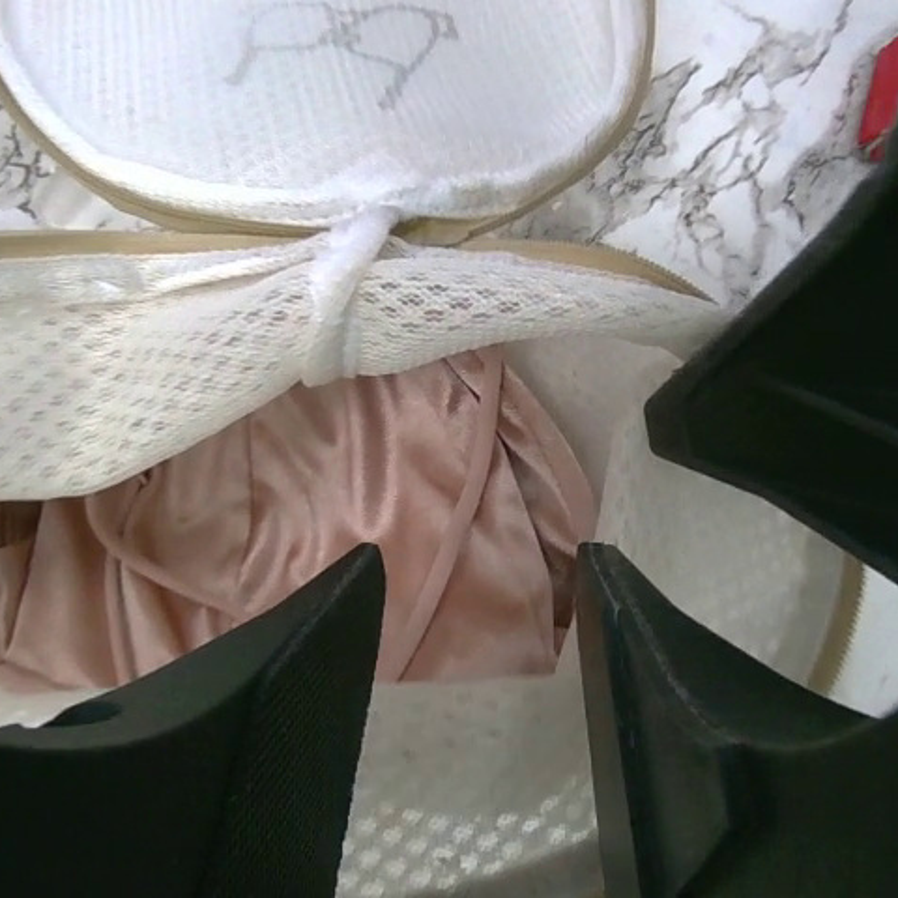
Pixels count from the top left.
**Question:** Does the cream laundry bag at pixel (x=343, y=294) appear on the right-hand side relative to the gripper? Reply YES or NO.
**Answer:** NO.

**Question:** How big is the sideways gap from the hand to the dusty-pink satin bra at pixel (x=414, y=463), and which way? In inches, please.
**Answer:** Left: 0.7 in.

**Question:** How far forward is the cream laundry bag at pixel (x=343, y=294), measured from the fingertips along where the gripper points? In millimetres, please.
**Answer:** 28 mm.

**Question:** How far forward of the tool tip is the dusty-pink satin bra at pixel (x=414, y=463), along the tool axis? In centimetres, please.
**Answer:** 4.9 cm.

